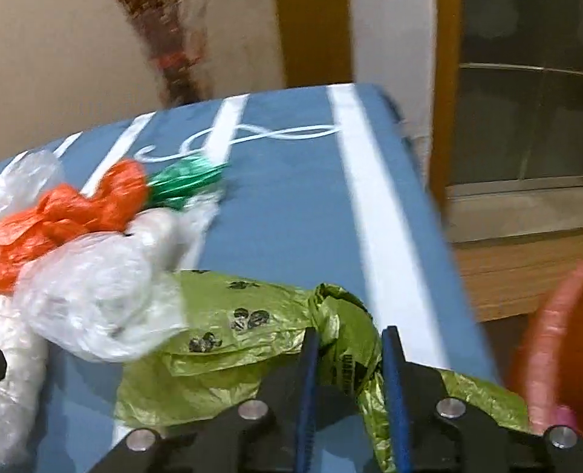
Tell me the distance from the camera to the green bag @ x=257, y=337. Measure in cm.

13.1

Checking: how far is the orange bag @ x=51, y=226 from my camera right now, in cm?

22.1

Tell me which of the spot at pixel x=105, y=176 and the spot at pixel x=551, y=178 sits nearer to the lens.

spot at pixel x=105, y=176

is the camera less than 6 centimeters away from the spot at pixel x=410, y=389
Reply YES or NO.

NO.

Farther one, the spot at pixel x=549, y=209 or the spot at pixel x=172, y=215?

spot at pixel x=549, y=209

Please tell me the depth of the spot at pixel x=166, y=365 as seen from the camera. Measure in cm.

14.0

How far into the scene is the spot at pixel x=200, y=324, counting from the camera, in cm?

14.2

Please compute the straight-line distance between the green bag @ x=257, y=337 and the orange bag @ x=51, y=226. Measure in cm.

18.6

